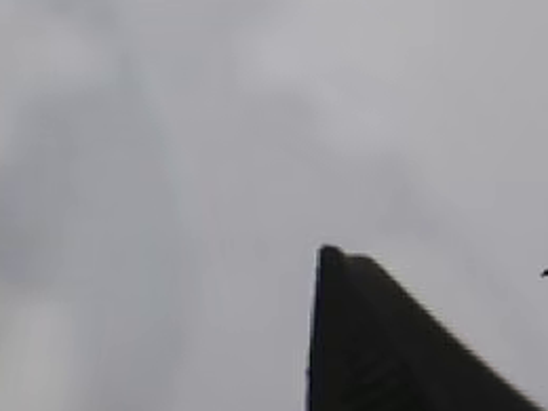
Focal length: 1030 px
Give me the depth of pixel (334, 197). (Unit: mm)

The depth is 366 mm.

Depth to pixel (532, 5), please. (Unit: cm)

Depth: 43.4 cm.

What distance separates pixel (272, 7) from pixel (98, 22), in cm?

Roughly 7.0 cm in a straight line.

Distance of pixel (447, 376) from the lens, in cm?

Looks like 9.4 cm.

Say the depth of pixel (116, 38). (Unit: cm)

Pixel (116, 38) sits about 38.7 cm away.

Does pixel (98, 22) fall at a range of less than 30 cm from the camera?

No.

